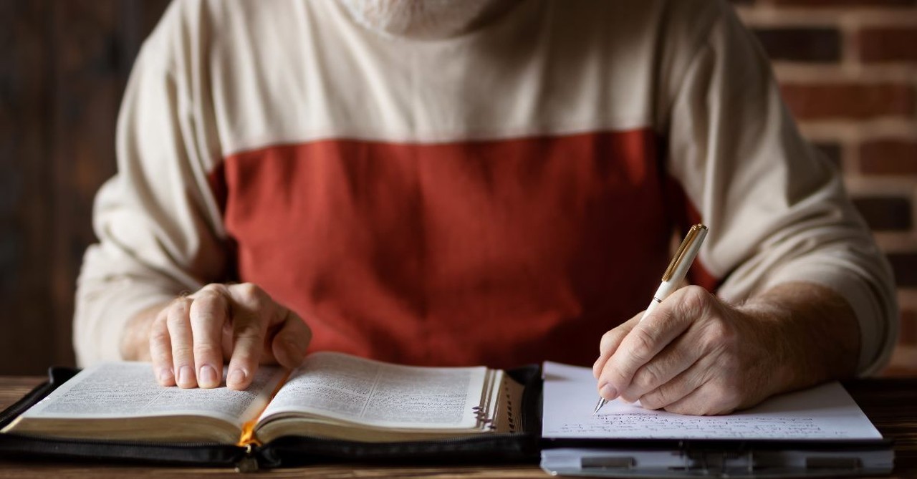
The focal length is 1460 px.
the white pen seen at [673, 275] width, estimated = 1.1 centimetres
depth to the white pen seen at [673, 275] = 88.3 centimetres
distance from the white pen seen at [673, 275] to the gold pen clip seen at [682, 250] = 1.7 centimetres
longest side of the gold pen clip seen at [682, 250] = 4.1 centimetres
the white pen seen at [673, 275] end-to-end length = 13.0 centimetres
